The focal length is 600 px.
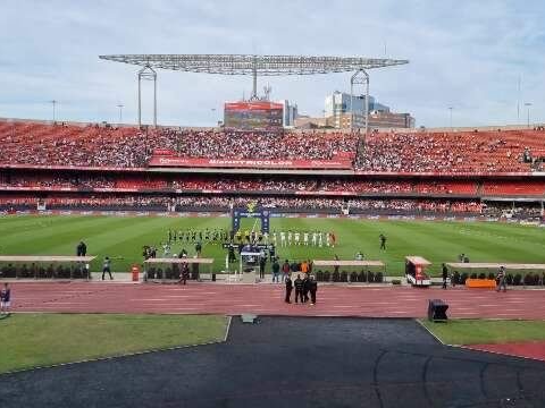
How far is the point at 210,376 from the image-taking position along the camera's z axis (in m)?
15.9

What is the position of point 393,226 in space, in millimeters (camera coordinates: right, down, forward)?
(13121, 2407, 64739)

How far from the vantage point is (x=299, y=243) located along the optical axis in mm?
46071

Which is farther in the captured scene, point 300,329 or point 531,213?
point 531,213

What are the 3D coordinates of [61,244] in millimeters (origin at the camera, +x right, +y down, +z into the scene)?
(-15344, 2938, 43347)

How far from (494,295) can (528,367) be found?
39.9ft

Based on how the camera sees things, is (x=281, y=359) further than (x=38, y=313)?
No

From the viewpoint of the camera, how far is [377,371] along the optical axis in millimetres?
16621

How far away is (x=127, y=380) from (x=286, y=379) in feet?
13.7

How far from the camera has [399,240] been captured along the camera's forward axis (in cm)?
4967

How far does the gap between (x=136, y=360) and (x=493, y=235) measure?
4563cm

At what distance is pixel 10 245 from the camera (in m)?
42.6

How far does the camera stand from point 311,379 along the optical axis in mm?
15871

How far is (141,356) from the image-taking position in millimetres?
17797

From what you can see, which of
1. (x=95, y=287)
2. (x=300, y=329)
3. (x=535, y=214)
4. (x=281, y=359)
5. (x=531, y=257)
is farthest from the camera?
(x=535, y=214)

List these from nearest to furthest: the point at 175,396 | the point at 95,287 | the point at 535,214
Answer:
the point at 175,396 → the point at 95,287 → the point at 535,214

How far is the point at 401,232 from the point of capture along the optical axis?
186ft

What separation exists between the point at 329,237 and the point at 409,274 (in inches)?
704

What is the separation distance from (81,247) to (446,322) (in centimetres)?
2165

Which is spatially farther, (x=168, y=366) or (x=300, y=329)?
(x=300, y=329)

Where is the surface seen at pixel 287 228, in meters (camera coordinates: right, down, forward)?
(1.52, 2.43, 59.29)

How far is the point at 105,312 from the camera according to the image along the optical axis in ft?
77.8

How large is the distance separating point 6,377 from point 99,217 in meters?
57.9
